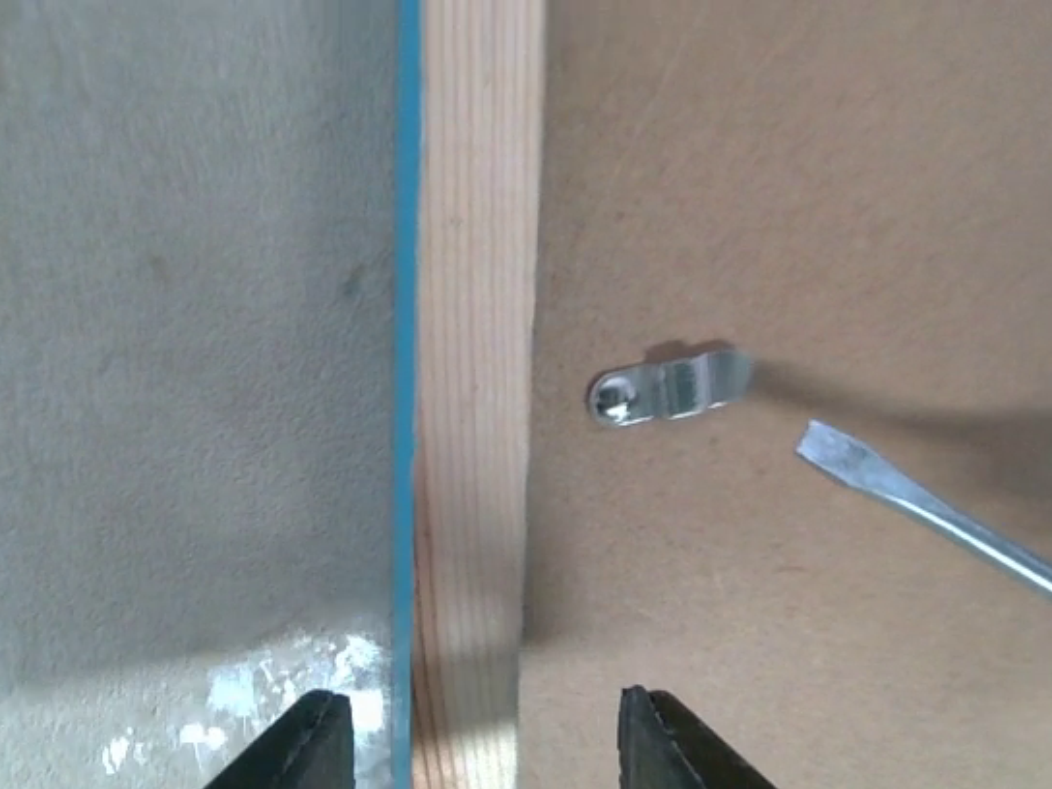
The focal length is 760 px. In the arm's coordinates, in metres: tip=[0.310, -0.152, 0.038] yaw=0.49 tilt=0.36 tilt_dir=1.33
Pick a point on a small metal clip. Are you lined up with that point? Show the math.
Small metal clip: pixel (679, 387)
Where the gripper would land: (477, 710)
Error right in the picture ≈ 0.031 m
Error up in the picture ≈ 0.041 m
Picture right, in the arm's axes = (cos(yaw), sin(yaw)) = (cos(0.49), sin(0.49)) = (0.882, 0.471)
Picture up, in the arm's axes = (-sin(yaw), cos(yaw)) = (-0.471, 0.882)
Move = error right · picture right + error up · picture up = 0.031 · (0.882, 0.471) + 0.041 · (-0.471, 0.882) = (0.008, 0.051) m
Goal = tip + move = (0.310, -0.152) + (0.008, 0.051) = (0.318, -0.101) m
Length of the move = √(0.008² + 0.051²) = 0.052 m
Lined up (within 0.02 m)? 0.052 ≥ 0.02, so no
